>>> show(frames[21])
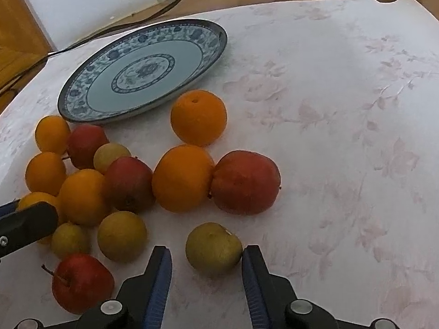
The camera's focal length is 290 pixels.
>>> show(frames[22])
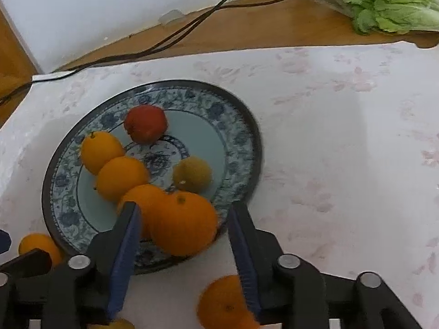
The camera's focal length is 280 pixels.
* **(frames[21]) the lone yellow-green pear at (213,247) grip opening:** 1 inch.
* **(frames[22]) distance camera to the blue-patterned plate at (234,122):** 8 inches.
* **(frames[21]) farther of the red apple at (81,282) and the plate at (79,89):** The plate.
